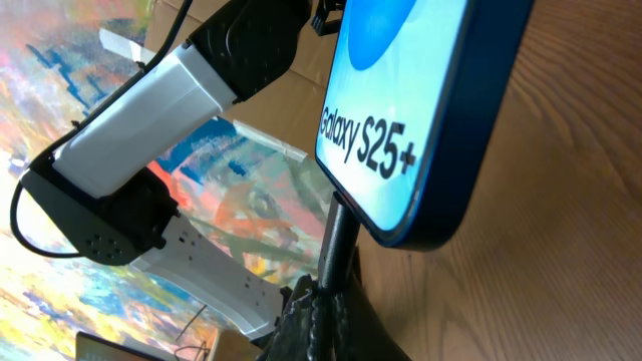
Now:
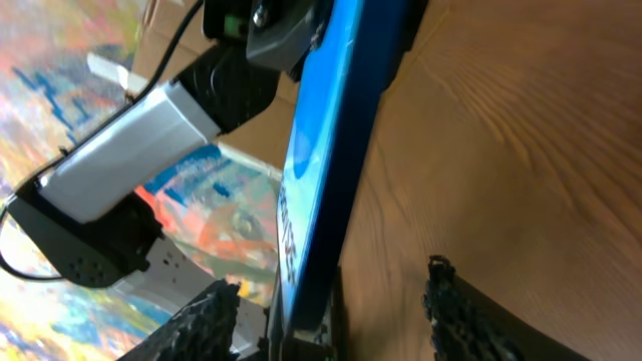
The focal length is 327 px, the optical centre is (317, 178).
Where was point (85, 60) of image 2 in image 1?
[98, 36]
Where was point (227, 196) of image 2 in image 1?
[242, 174]
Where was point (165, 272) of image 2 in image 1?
[181, 250]
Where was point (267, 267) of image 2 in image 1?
[283, 245]
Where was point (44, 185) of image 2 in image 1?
[57, 157]
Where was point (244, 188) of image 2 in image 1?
[259, 166]
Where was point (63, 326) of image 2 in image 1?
[89, 298]
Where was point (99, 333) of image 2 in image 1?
[123, 305]
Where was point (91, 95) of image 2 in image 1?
[105, 72]
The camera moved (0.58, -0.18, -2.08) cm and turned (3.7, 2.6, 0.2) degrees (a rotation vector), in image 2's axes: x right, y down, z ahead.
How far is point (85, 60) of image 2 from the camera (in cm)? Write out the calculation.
Match in image 1: (98, 36)
Lens distortion: small
Without the rotation = (98, 36) rotated by (-3.7, -2.6, -0.2) degrees = (81, 57)
Disparity in x = 81 - 85 = -4 px, too small to triangulate
Estimated depth ≈ 82.9 cm
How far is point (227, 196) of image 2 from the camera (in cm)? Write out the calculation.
Match in image 1: (242, 174)
Lens distortion: small
Without the rotation = (242, 174) rotated by (-3.7, -2.6, -0.2) degrees = (226, 196)
Disparity in x = 226 - 227 = -1 px, too small to triangulate
Estimated depth ≈ 102.4 cm
